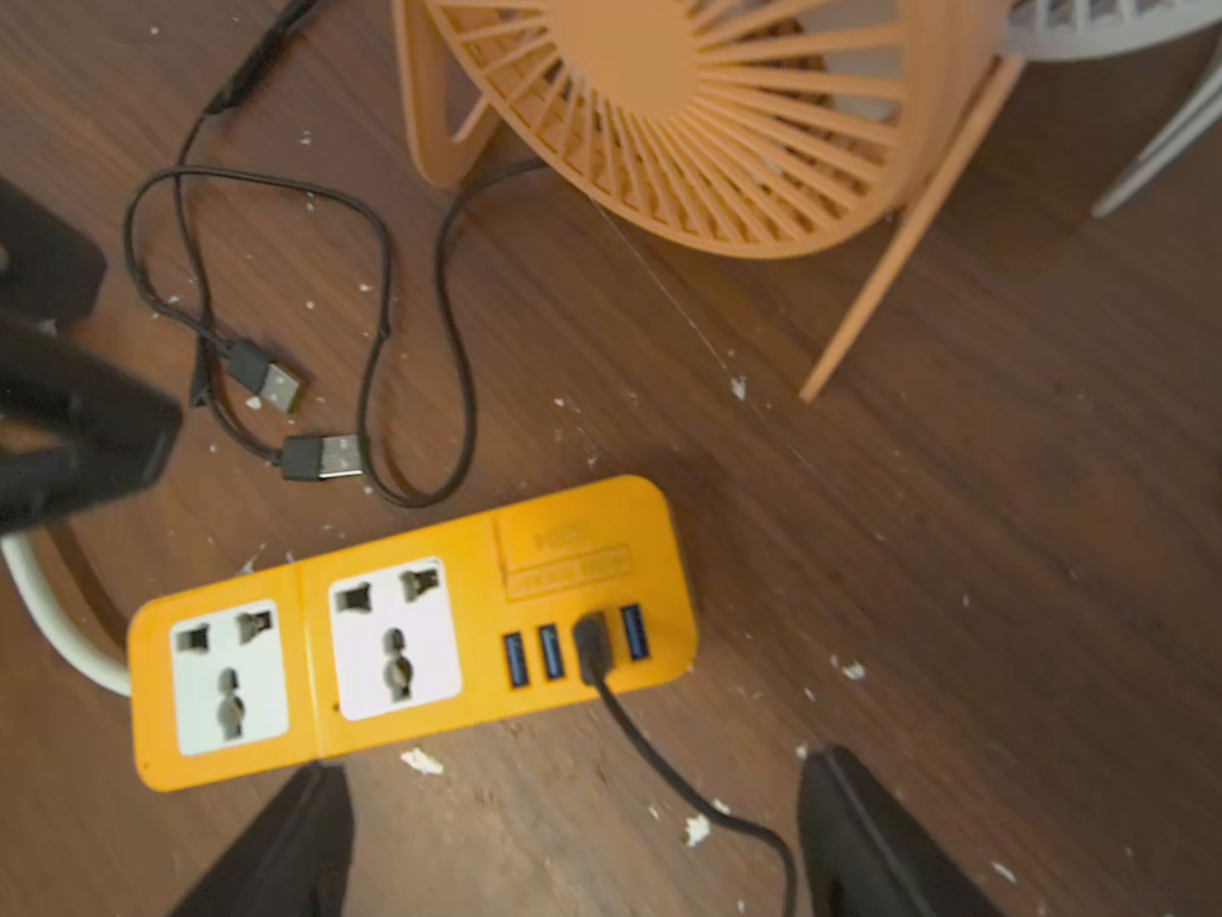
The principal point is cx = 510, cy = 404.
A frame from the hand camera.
Suppose the camera sits at the origin with axes x right, y down, z forward. Where, in centimeters, is the orange-yellow power strip? (-3.5, 5.8, 18.2)
Where in 3D space is the black USB plug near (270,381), relative to the camera? Use the camera axes x right, y down, z forward and give the answer in centimeters. (-9.1, -0.8, 23.3)
